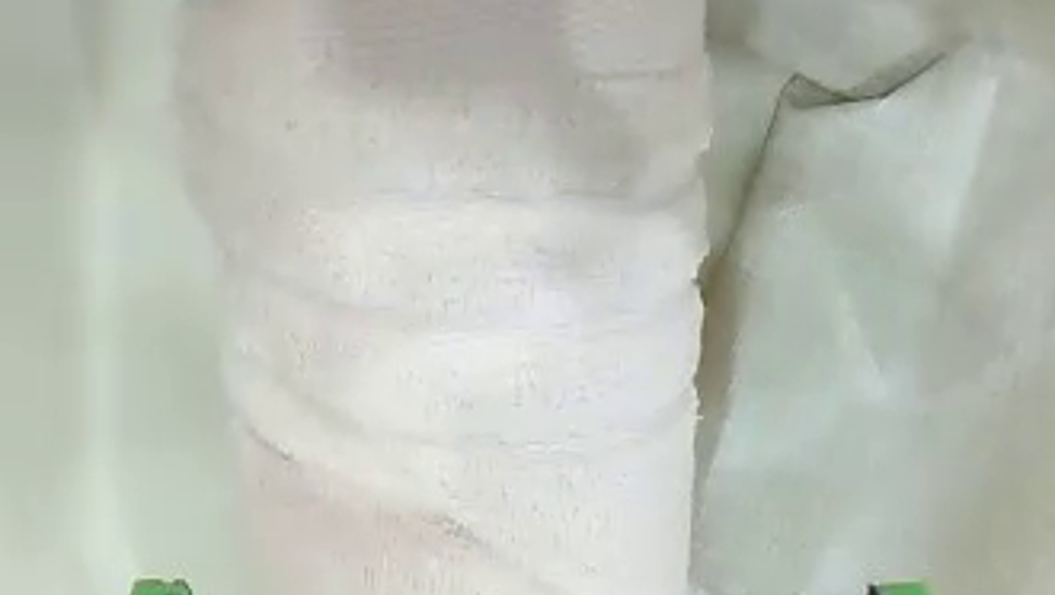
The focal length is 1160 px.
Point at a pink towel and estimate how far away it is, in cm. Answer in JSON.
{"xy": [458, 468], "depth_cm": 16.2}
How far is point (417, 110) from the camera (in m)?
0.137
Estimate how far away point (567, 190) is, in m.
0.147
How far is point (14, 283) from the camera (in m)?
0.199
